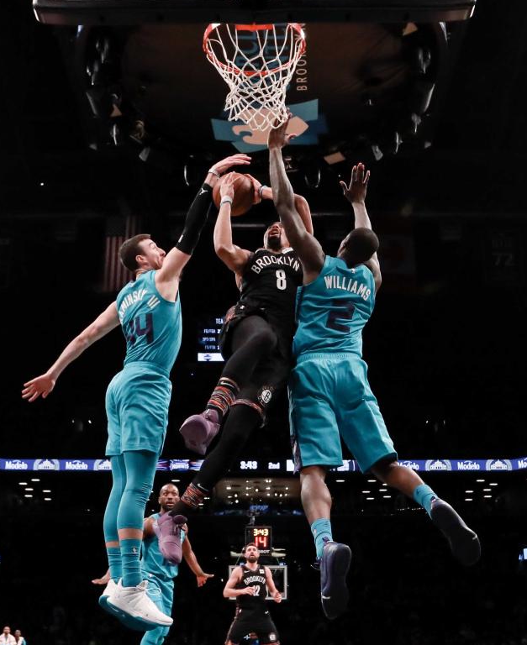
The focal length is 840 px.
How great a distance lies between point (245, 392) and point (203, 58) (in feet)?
20.0

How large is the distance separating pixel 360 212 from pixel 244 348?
51.2 inches

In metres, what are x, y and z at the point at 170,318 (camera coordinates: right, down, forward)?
(-0.60, -0.02, 5.36)

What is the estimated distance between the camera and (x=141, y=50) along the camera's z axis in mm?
9458

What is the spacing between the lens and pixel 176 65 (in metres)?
9.66

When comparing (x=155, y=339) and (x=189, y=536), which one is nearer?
(x=155, y=339)

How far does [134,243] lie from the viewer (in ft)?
18.8

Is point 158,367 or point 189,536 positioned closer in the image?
point 158,367

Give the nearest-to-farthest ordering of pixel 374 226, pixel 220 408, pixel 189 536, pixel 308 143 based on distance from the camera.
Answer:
pixel 220 408 → pixel 308 143 → pixel 374 226 → pixel 189 536

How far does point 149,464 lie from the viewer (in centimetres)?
506

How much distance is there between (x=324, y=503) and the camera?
15.0ft

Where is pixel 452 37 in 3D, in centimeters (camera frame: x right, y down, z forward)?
(226, -341, 1005)

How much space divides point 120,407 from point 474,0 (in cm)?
335

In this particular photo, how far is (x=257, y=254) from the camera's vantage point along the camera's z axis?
5.38 metres

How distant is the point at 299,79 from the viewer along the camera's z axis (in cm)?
970

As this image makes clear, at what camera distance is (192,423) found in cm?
410

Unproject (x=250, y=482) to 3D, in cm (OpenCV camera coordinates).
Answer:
(-44, 515, 2697)

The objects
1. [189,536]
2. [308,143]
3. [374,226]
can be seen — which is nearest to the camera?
[308,143]

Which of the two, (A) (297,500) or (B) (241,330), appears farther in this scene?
(A) (297,500)

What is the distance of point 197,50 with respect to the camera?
9.41 metres

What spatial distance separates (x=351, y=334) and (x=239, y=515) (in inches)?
896

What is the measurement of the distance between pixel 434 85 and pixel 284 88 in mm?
3459

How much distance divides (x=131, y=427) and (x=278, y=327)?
1.08 m
